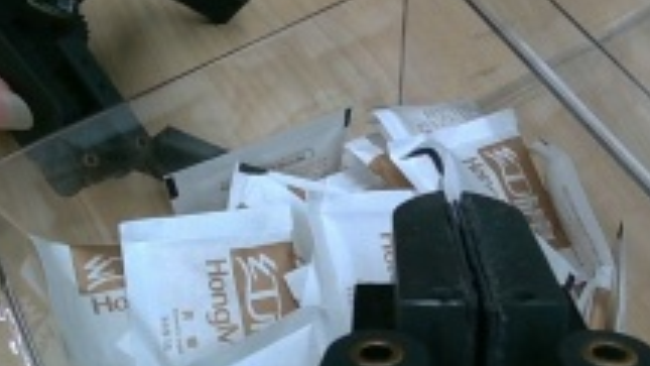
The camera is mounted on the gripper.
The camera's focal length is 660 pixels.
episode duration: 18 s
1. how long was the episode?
The episode was 18 s long.
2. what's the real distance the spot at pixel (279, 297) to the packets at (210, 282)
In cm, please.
2.0 centimeters.
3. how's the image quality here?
It's fairly soft and low-res, though the larger printing is still partly readable.
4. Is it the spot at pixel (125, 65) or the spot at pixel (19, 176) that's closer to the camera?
The spot at pixel (19, 176).
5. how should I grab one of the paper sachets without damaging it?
Pinch it lightly by an edge and lift slowly so the paper doesn't tear.
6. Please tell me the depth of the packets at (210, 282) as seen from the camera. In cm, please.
19.1 centimeters.
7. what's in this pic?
A black gripper is reaching into a clear container of white and brown paper packets, with a wood-look tiled surface around it.
